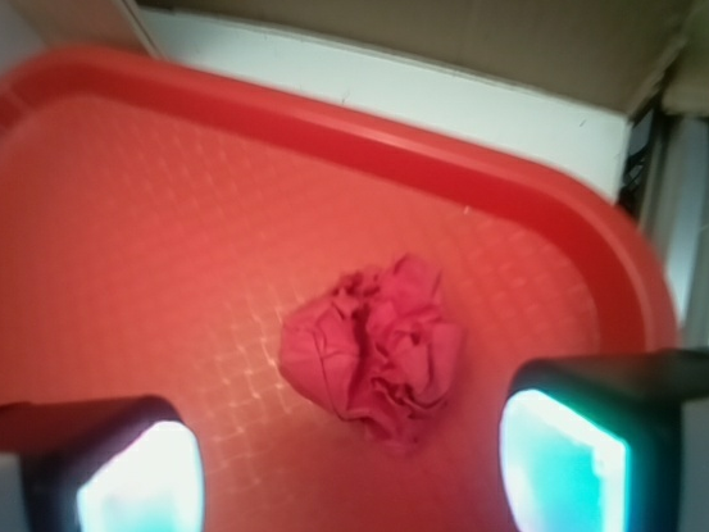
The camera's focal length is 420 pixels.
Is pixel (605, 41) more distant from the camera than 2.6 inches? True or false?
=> True.
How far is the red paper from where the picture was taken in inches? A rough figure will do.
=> 4 inches.
